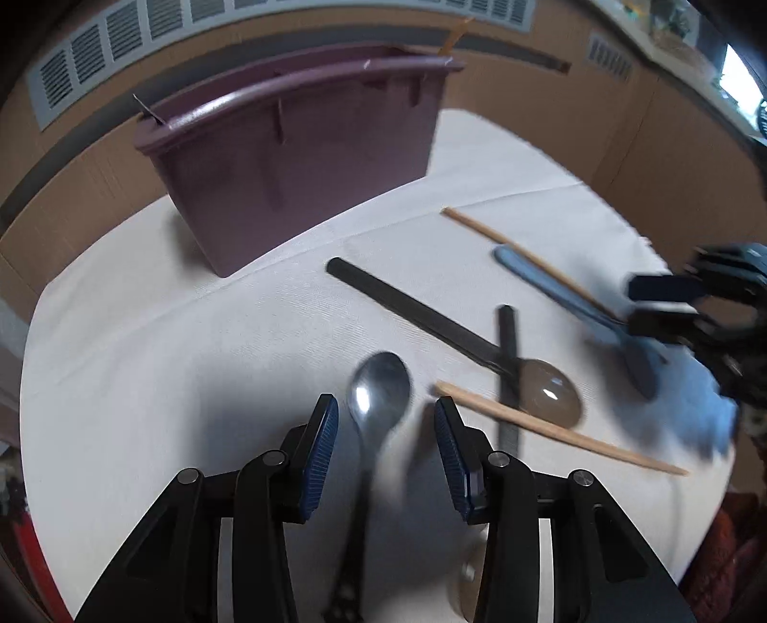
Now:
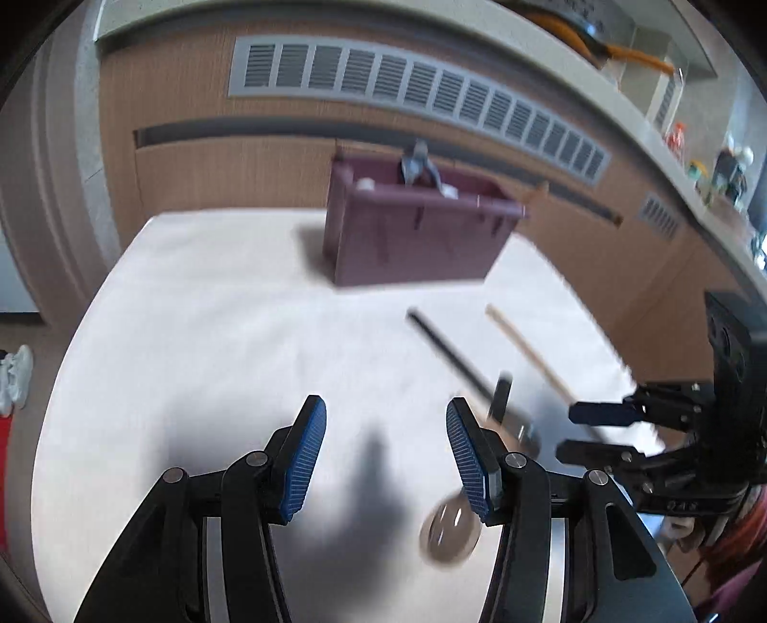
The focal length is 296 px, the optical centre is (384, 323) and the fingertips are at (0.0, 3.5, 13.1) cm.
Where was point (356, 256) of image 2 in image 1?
[228, 217]
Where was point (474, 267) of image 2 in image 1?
[407, 163]
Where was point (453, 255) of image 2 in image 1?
[368, 155]
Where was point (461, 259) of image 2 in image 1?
[383, 157]
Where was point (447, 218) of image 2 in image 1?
[330, 111]
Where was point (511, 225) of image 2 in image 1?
[436, 90]
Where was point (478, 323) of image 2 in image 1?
[437, 239]
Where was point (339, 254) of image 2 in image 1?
[193, 234]
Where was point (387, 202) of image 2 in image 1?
[208, 127]
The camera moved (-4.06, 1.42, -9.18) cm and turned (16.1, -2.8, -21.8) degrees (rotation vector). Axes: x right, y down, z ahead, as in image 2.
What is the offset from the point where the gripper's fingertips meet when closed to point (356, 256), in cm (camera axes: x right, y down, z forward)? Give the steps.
In image 1: (228, 217)
Lens distortion: too large to triangulate
Estimated depth ≈ 24.2 cm
Right of the camera ≈ -2.3 cm
Down from the camera ≈ -5.7 cm
From the fingertips = (right, down, depth) − fingertips = (-2.3, -5.7, 24.2) − (0.0, 3.5, 13.1) = (-2.3, -9.2, 11.1) cm
If I closed now, would that point be between the fingertips? no
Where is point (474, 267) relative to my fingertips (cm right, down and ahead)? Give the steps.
In image 1: (407, 163)
Lens distortion: significant, but it mostly cancels in the depth
With the camera's turn undone = (407, 163) rotated by (-16.1, 2.8, 21.8) degrees = (457, 276)
Disparity in x = 457 − 474 = -17 px
Pixels from centre = 457 − 384 = 73 px
Depth = (focal length × move right − pixels from centre × move ahead) / disparity = (296 × (-4.06) − 73 × (-9.18)) / (-17) = (-1201.76 − (-670.14)) / (-17) = -531.62 / (-17) = 31.3 cm
Right of the camera ≈ 10.0 cm
Down from the camera ≈ -6.3 cm
From the fingertips = (right, down, depth) − fingertips = (10.0, -6.3, 31.3) − (0.0, 3.5, 13.1) = (10.0, -9.8, 18.2) cm
If I closed now, would that point be between the fingertips? no
